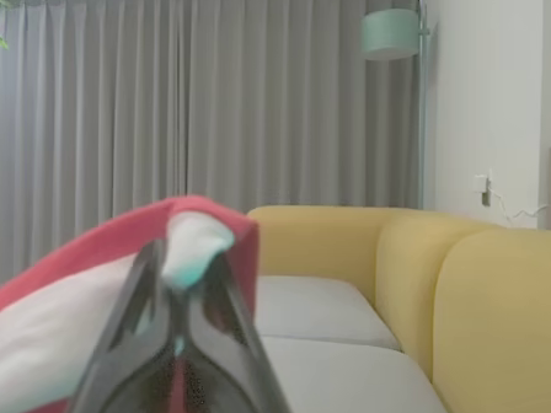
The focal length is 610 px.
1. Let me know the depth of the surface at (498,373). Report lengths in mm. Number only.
1075
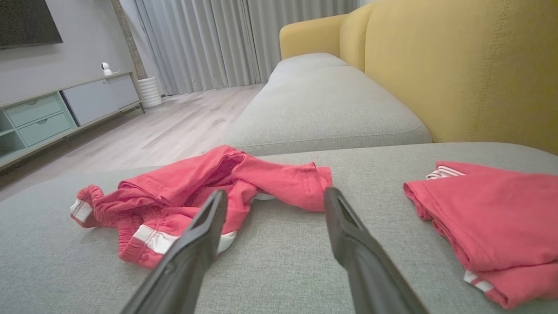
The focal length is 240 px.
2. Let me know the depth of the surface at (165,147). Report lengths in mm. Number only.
1712
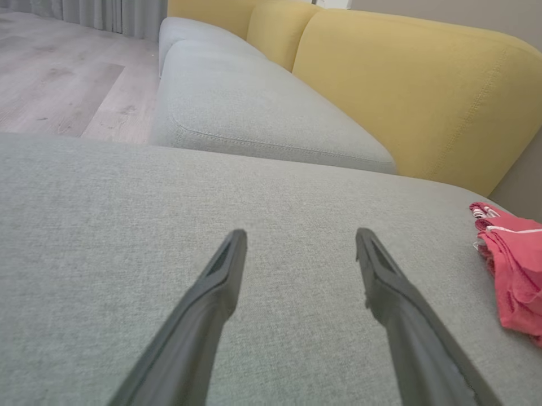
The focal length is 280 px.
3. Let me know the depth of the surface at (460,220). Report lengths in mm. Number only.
350
